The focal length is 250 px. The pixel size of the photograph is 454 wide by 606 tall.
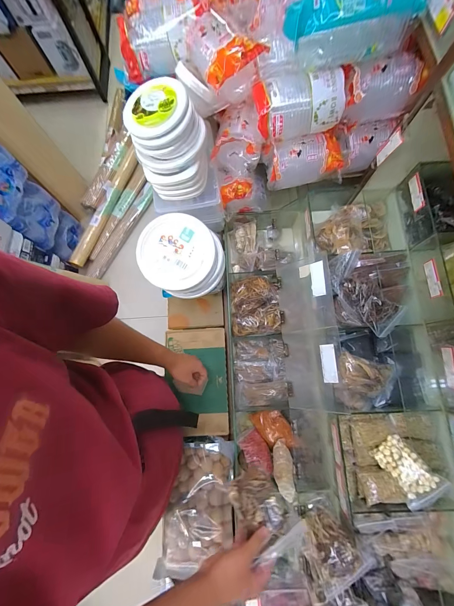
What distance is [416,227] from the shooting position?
648 mm

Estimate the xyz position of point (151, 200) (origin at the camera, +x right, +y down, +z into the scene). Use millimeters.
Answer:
(-488, -661, 1621)

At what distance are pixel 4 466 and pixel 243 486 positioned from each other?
1.568 ft

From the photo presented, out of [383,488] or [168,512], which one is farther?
[168,512]

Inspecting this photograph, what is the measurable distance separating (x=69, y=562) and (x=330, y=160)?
848mm

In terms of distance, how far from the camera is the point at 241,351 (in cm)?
78.2

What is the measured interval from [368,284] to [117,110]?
2.292 meters

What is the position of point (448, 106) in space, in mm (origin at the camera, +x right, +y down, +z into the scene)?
(380, -336, 432)

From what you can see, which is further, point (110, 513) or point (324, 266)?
point (324, 266)

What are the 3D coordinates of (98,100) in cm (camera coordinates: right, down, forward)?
(-98.9, -155.6, 193.7)

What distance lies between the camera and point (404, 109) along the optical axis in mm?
576

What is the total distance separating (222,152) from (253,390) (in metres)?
0.654

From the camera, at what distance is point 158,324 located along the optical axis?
1.536 m

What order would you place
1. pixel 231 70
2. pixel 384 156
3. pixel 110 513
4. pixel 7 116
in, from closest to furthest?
1. pixel 110 513
2. pixel 231 70
3. pixel 384 156
4. pixel 7 116

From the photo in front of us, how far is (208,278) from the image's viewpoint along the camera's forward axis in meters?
0.716

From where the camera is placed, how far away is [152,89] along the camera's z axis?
0.559m

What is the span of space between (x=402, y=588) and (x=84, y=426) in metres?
0.784

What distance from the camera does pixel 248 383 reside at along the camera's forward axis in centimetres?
74.1

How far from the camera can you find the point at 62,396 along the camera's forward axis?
0.250 metres

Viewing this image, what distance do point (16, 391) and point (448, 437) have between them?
82.2cm

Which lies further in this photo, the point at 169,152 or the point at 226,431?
the point at 226,431

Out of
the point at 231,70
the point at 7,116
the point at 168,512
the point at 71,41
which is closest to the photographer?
the point at 231,70

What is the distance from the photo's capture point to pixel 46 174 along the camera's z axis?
1365mm
